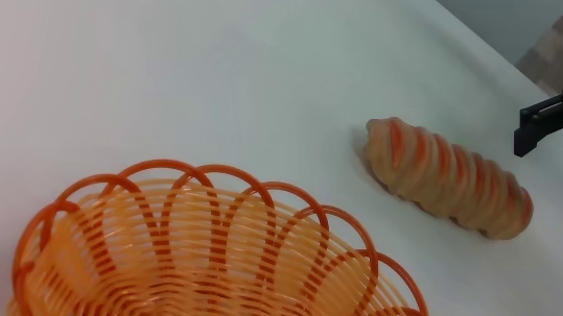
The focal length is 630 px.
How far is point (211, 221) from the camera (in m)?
0.292
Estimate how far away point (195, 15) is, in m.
0.459
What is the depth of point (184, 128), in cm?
36.3
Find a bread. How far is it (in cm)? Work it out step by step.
Position in the image: (449, 180)
Edge pixels: (367, 142), (529, 221)
Apparent size = √((529 − 367)² + (221 − 142)²) = 180 px
True size ≈ 12.9 cm
Distance = focal length × true size / apparent size = 630 × 12.9 / 180 = 45.1 cm
